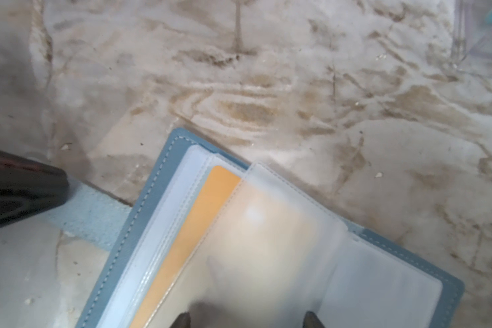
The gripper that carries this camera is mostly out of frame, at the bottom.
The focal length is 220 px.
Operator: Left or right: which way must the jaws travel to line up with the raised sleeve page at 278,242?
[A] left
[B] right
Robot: [B] right
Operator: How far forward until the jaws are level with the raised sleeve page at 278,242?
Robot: 0.018 m
